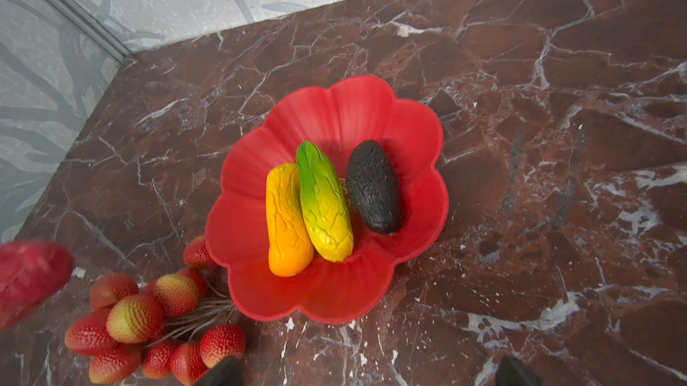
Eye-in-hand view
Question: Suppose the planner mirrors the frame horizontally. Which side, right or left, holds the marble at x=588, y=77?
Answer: Left

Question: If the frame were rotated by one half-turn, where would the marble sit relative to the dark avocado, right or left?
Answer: Left

